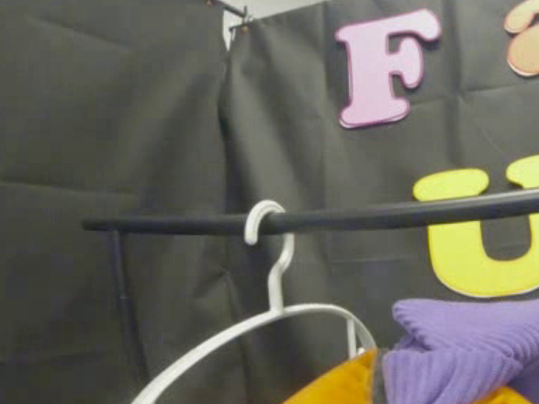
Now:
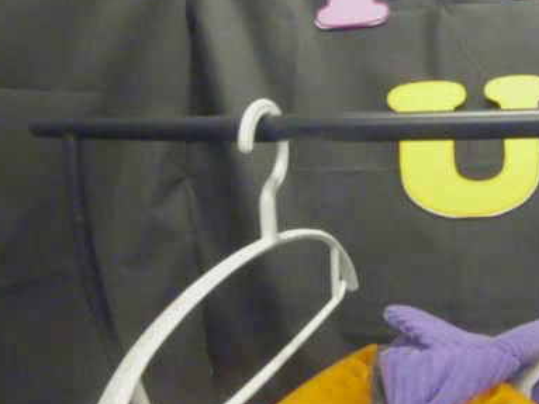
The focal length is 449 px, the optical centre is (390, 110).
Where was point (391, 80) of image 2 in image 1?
[416, 173]
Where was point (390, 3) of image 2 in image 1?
[409, 97]
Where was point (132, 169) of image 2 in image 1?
[175, 264]
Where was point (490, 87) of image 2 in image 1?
[512, 170]
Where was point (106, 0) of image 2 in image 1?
[141, 105]
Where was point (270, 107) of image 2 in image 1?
[274, 206]
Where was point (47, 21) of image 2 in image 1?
[86, 125]
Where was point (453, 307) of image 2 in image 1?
hidden
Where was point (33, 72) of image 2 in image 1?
[75, 172]
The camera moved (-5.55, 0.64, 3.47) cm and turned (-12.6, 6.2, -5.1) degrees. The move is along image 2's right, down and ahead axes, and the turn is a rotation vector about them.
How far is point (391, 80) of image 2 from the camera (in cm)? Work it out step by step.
Same point in image 1: (416, 173)
Lens distortion: too large to triangulate
Estimated depth ~ 96.9 cm
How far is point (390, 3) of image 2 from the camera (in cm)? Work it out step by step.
Same point in image 1: (409, 97)
Lens distortion: too large to triangulate
Estimated depth ~ 103.1 cm
